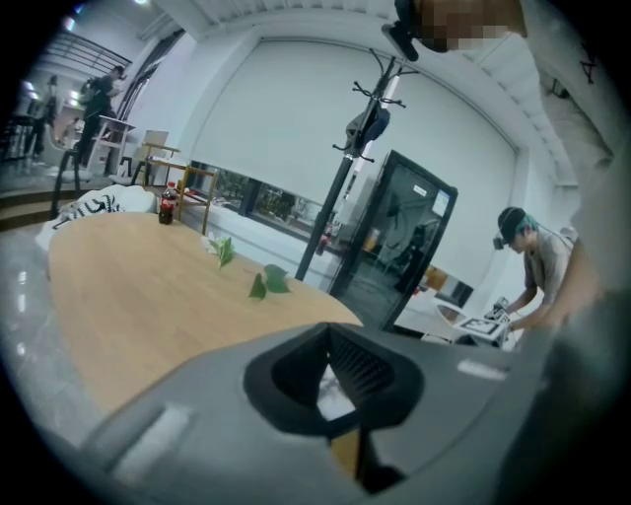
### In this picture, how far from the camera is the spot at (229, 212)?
120.7 cm.

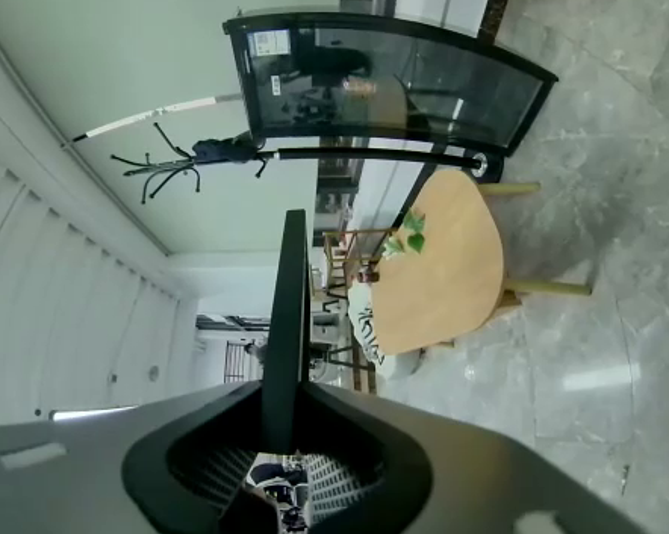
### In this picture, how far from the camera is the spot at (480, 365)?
105.4 cm.

